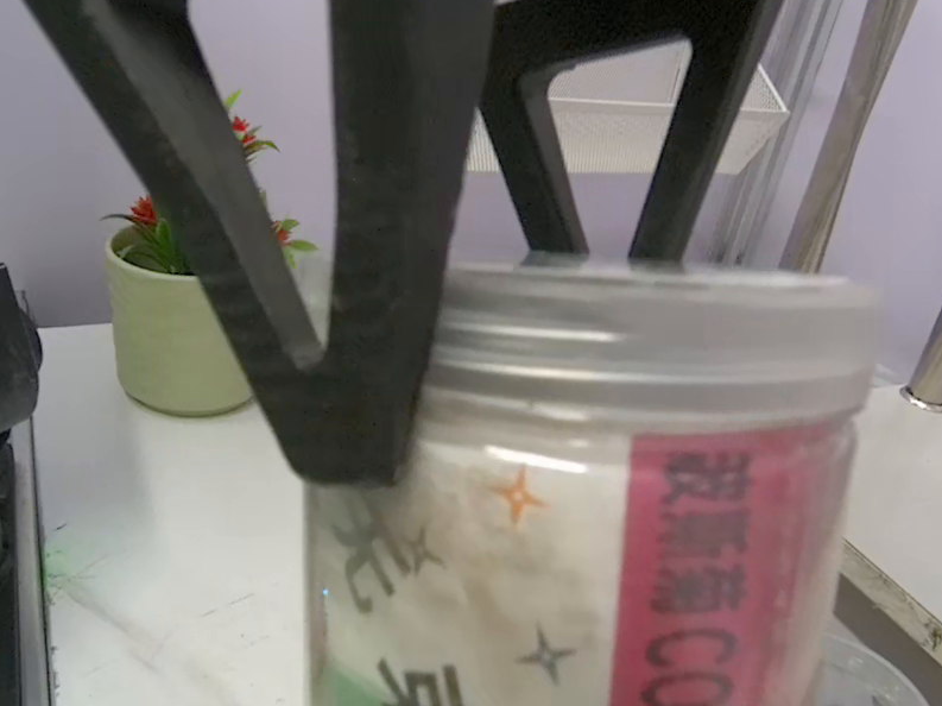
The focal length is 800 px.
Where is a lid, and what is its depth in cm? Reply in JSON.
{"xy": [568, 333], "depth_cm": 8.6}
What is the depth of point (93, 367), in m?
0.551
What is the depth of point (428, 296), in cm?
8.6
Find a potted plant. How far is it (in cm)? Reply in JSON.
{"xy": [171, 352], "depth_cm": 48.7}
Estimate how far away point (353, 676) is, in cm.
11.2
